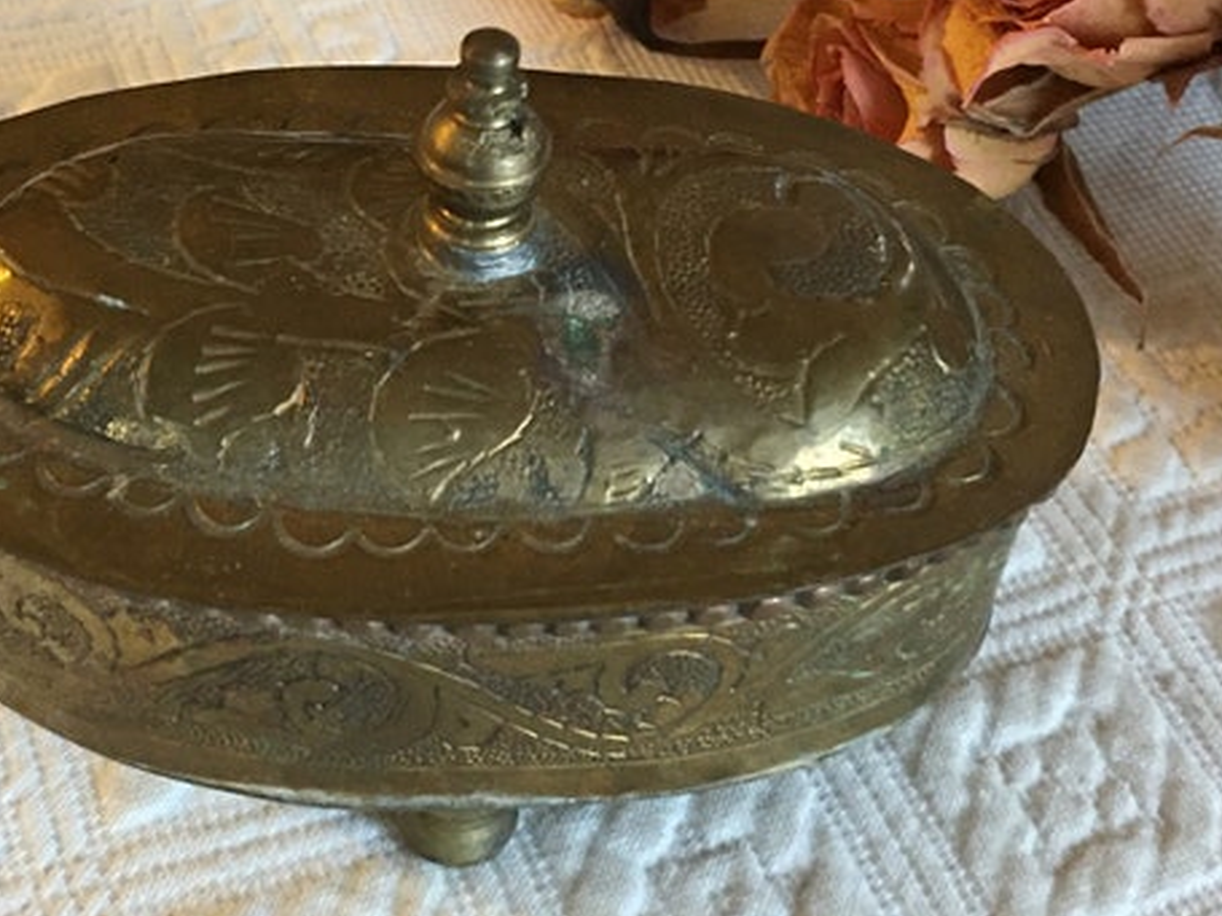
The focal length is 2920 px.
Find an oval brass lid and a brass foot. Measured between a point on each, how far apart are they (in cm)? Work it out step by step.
Oval brass lid: pixel (452, 345), depth ≈ 30.1 cm
Brass foot: pixel (455, 834), depth ≈ 32.6 cm
Offset across the image ≈ 5.4 cm
Depth offset = 32.6 − 30.1 = 2.5 cm
Straight-line distance = √(offset across the image² + depth offset²) = √(5.4² + 2.5²) = 6.0 cm
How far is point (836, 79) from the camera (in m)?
0.38
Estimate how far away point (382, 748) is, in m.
0.31
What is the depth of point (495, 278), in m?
0.31
